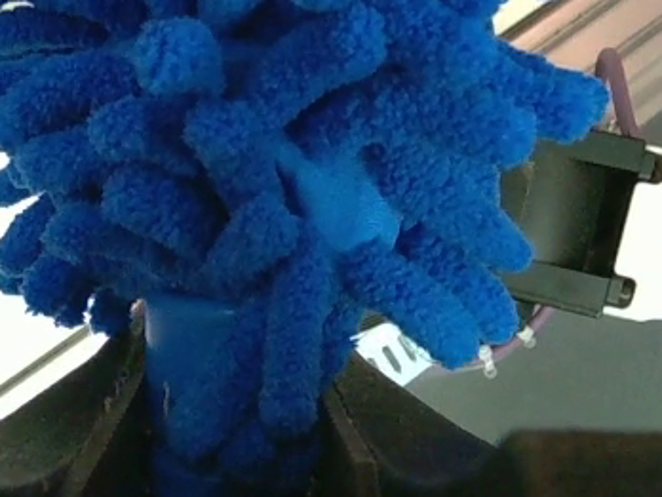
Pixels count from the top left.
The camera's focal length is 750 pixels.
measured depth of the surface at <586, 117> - 9 cm
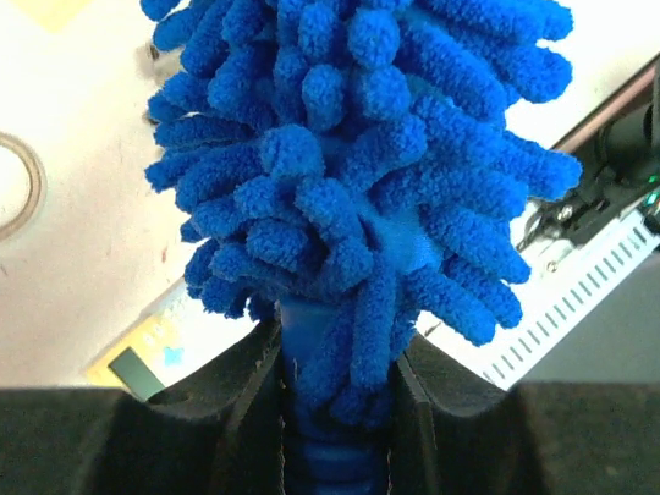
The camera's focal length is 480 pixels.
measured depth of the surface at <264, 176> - 8 cm
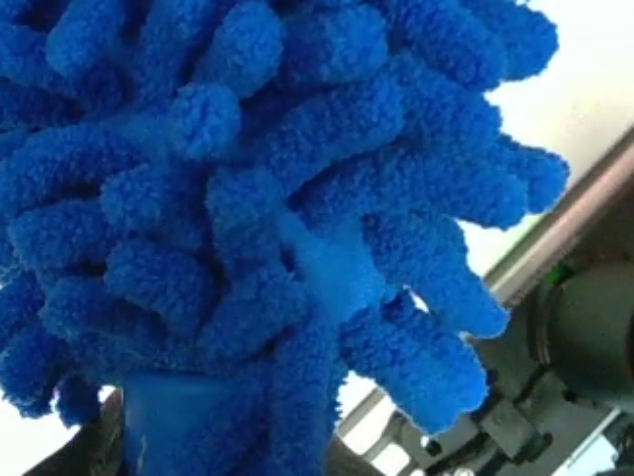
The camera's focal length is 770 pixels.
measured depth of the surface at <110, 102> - 9 cm
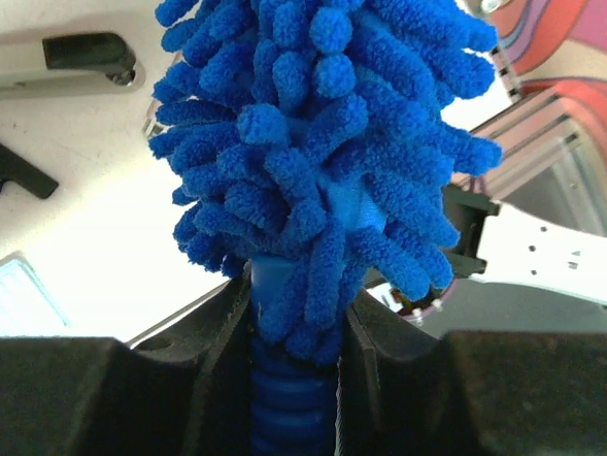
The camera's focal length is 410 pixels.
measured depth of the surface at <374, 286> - 46 cm
